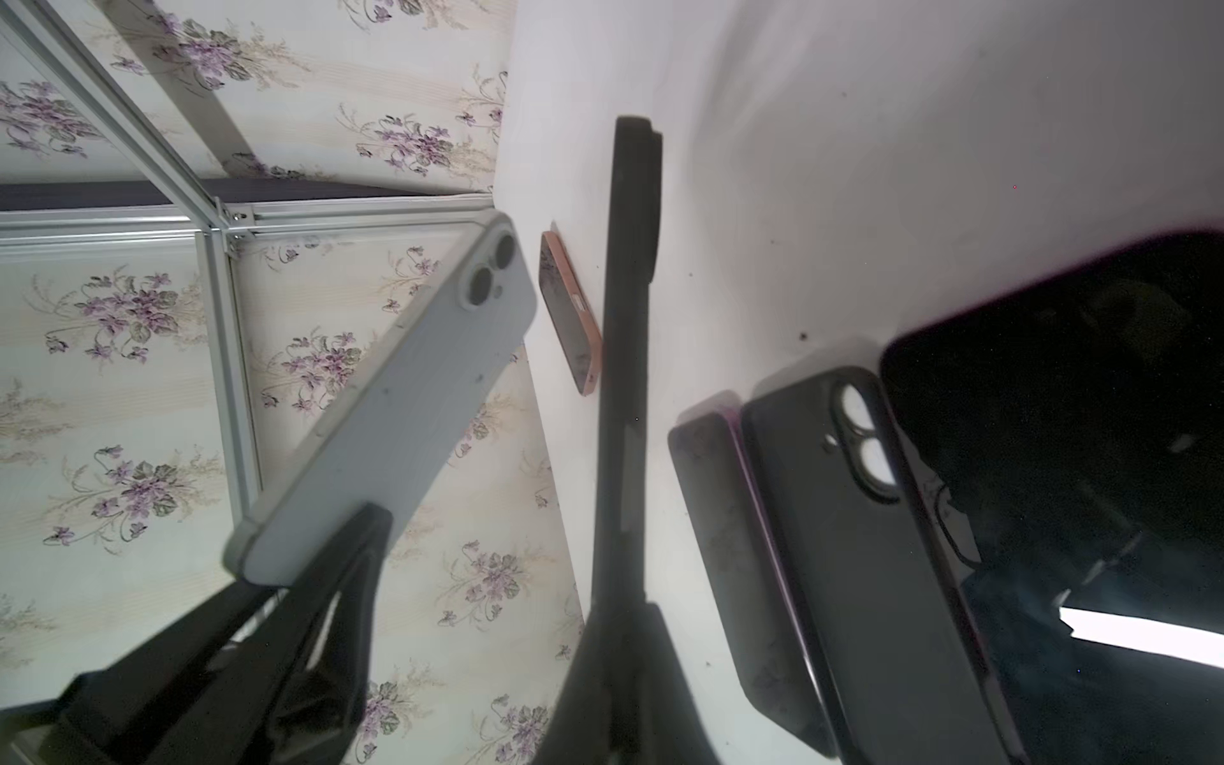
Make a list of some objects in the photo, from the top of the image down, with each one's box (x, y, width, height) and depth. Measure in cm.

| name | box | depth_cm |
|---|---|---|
| orange smartphone | [538, 231, 64, 165] | 38.8 |
| black smartphone | [743, 368, 266, 397] | 14.5 |
| black smartphone | [668, 411, 168, 346] | 21.3 |

